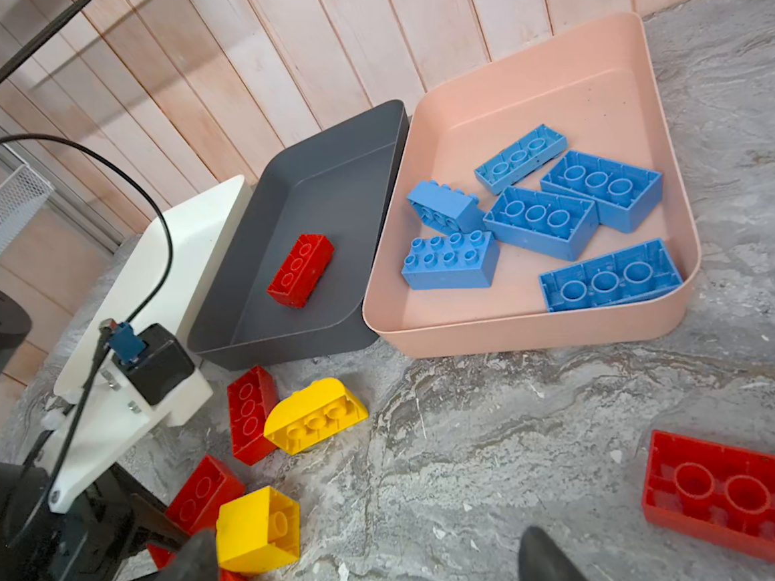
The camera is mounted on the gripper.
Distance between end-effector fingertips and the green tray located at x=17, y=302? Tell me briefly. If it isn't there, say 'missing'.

missing

